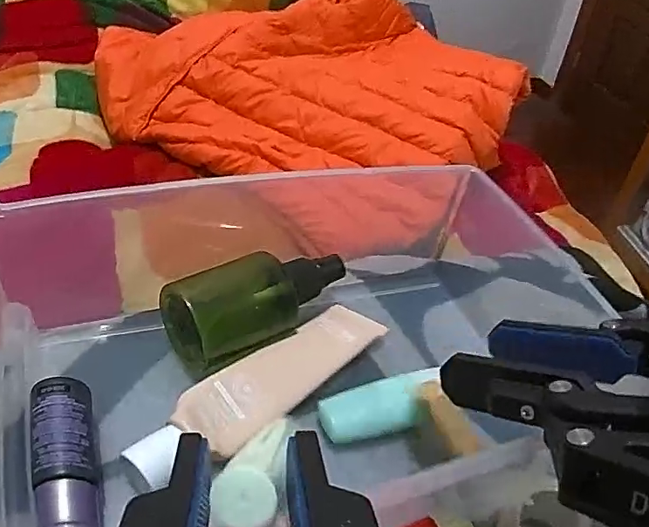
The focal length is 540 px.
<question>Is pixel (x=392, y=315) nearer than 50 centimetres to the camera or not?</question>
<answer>yes</answer>
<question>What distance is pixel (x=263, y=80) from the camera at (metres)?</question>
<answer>approx. 0.523 metres</answer>
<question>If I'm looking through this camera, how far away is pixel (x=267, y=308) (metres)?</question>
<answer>approx. 0.240 metres</answer>
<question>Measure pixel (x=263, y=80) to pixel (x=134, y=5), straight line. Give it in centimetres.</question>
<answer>approx. 33.6 centimetres</answer>
